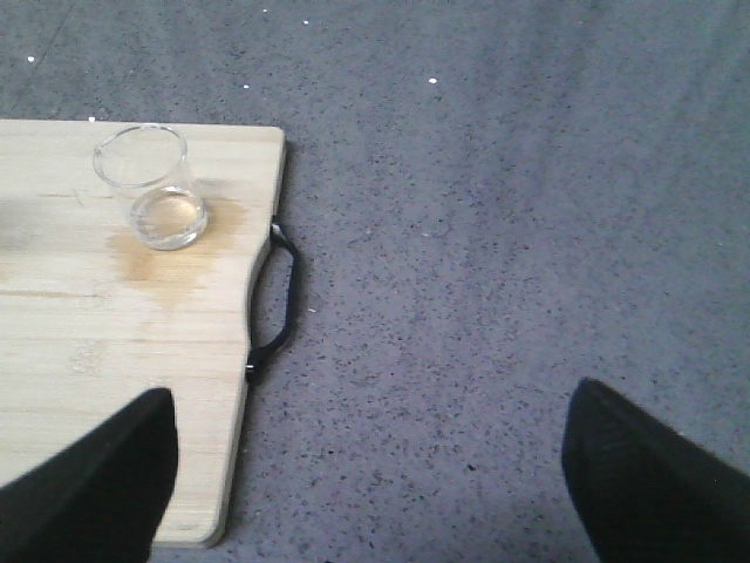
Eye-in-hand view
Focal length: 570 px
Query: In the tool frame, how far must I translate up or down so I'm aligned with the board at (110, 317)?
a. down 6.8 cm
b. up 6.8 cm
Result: a
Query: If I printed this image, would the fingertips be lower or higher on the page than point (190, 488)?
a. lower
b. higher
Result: b
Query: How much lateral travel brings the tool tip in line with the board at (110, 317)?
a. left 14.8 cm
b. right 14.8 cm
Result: a
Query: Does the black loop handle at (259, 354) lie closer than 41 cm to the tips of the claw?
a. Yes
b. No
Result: a
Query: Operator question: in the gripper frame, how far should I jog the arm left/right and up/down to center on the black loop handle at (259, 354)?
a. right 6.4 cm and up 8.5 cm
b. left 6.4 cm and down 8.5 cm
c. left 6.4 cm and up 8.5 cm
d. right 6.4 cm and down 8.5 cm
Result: b
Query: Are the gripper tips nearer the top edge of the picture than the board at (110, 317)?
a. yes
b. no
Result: b
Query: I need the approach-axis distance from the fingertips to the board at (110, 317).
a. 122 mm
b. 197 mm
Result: b
